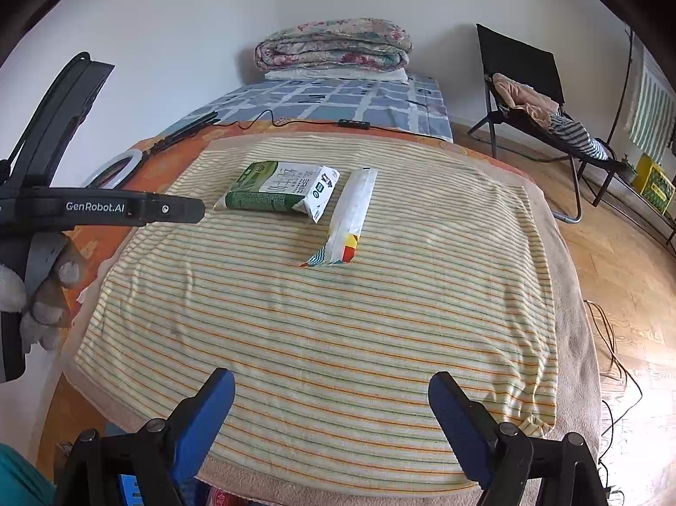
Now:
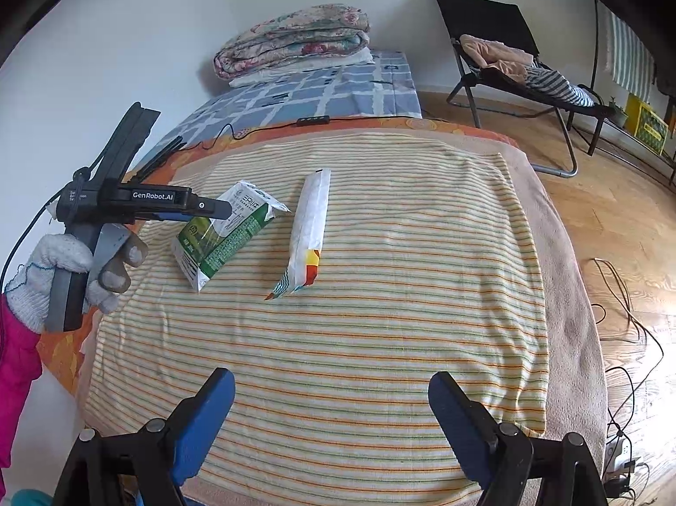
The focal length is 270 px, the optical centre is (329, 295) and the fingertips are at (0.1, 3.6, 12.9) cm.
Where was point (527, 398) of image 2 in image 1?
[541, 393]
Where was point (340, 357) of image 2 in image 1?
[383, 335]
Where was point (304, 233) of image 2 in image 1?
[347, 217]
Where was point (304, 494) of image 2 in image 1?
[336, 473]
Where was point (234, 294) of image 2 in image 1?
[273, 263]
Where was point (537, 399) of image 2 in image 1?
[550, 395]
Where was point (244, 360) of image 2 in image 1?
[282, 328]
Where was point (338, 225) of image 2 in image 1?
[379, 218]
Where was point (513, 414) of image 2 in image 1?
[530, 407]
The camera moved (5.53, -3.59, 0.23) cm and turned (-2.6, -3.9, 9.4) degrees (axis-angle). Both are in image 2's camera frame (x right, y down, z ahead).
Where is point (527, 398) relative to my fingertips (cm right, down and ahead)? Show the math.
Same point in image 1: (541, 393)
Lens distortion: too large to triangulate
Estimated depth ≈ 16.2 cm
Right of the camera ≈ 15.9 cm
Down from the camera ≈ 8.3 cm
From the fingertips = (right, down, depth) − fingertips = (15.9, 8.3, 16.2) − (0.1, 3.6, 12.9) = (15.8, 4.7, 3.3) cm
Would closing now pinch that exact spot? no
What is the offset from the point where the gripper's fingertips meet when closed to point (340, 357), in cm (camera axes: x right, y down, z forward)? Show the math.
Same point in image 1: (383, 335)
Lens distortion: small
With the camera's turn undone = (383, 335) rotated by (2.6, 3.9, -9.4) degrees = (407, 312)
Parallax in x = 407 − 340 = 67 px
Pixels from centre = 407 − 329 = 78 px
Depth = (focal length × move right − pixels from centre × move ahead) ÷ parallax = (270 × 5.53 − 78 × 0.23) ÷ 67 = (1493.1 − 17.94) ÷ 67 = 1475.16 ÷ 67 = 22.0 cm
Right of the camera = (x − centre x) × depth ÷ focal length = (340 − 329) × 22.0 ÷ 270 = 0.9 cm
Down from the camera = (y − centre y) × depth ÷ focal length = (357 − 295) × 22.0 ÷ 270 = 5.1 cm
From the fingertips = (right, down, depth) − fingertips = (0.9, 5.1, 22.0) − (0.1, 3.6, 12.9) = (0.8, 1.5, 9.1) cm
Would closing now pinch that exact spot? no
